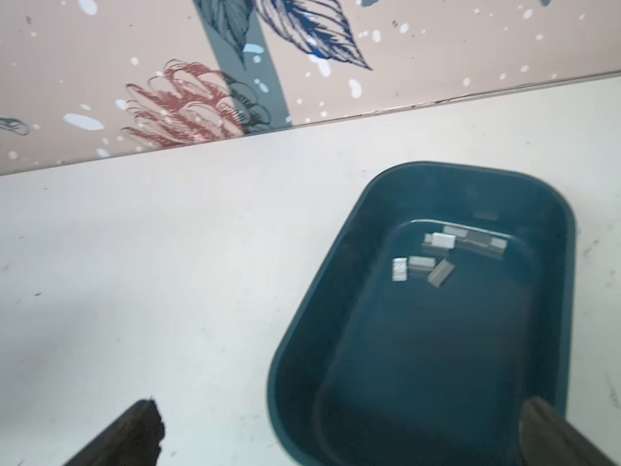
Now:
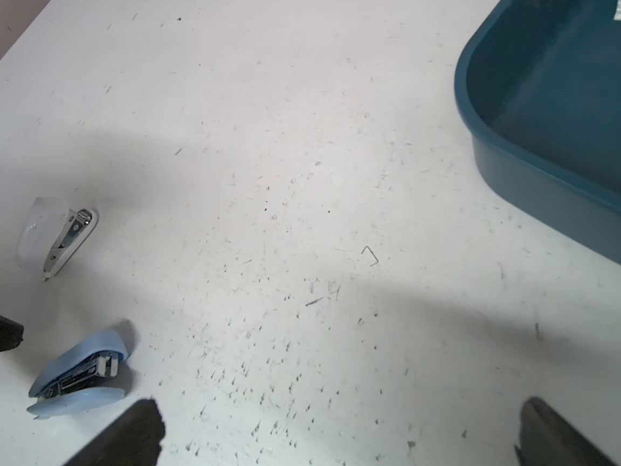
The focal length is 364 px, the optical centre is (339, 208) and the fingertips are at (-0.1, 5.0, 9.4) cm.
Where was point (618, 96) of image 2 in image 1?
[403, 346]
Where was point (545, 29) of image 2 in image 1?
[354, 287]
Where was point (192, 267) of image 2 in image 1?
out of view
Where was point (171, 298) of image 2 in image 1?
out of view
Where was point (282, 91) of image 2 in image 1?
[141, 371]
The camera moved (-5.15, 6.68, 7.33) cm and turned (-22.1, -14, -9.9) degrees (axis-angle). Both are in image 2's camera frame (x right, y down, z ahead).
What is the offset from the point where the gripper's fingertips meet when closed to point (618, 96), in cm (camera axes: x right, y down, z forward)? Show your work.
Match in image 1: (403, 346)
Lens distortion: small
Without the rotation = (403, 346) rotated by (22.1, 14, 9.9) degrees = (480, 220)
Disparity in x = 480 − 618 = -138 px
Pixels from centre = 480 − 339 = 141 px
Depth = (focal length × move right − pixels from centre × move ahead) / disparity = (364 × (-5.15) − 141 × 7.33) / (-138) = (-1874.6 − 1033.53) / (-138) = -2908.13 / (-138) = 21.1 cm
Right of the camera ≈ 16.2 cm
Down from the camera ≈ -6.1 cm
Offset = (right, down, depth) − fingertips = (16.2, -6.1, 21.1) − (-0.1, 5.0, 9.4) = (16.3, -11.1, 11.7) cm
Is that point where the fingertips would close? no
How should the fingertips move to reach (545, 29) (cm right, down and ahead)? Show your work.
Match in image 1: (354, 287)
Lens distortion: small, but non-square pixels can throw off triangulation
Depth by eye ≈ 22.7 cm
Right of the camera ≈ 12.9 cm
Down from the camera ≈ -10.4 cm
Offset = (right, down, depth) − fingertips = (12.9, -10.4, 22.7) − (-0.1, 5.0, 9.4) = (13.0, -15.4, 13.3) cm
Is that point where the fingertips would close? no
